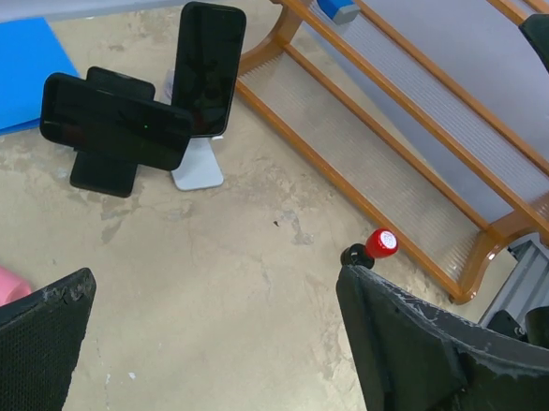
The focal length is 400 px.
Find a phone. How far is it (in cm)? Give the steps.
Pixel: (213, 22)
Edge pixels: (196, 136), (215, 5)
Span in the image = sqrt((215 - 196)^2 + (136 - 5)^2) = 132 px
Actual span: about 14.7 cm
Distance = focal length * actual span / span in the image = 400 * 14.7 / 132 = 44.5 cm
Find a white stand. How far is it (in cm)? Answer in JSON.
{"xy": [199, 173], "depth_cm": 52.0}
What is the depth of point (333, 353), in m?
0.47
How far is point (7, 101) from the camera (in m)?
0.46
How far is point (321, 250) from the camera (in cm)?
54.1
